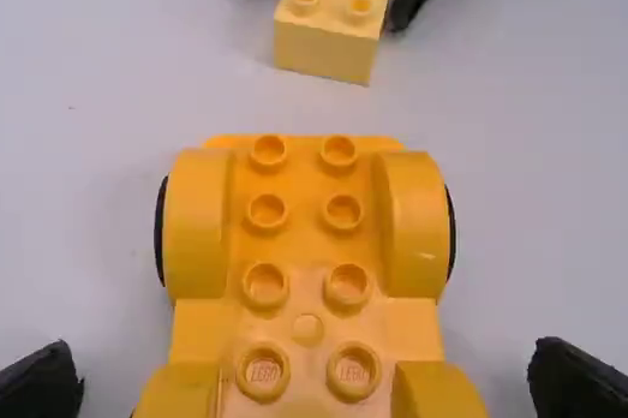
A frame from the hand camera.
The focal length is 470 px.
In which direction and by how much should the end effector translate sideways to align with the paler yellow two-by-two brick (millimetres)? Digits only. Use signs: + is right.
+8
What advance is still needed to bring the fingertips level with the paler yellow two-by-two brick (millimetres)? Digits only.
81
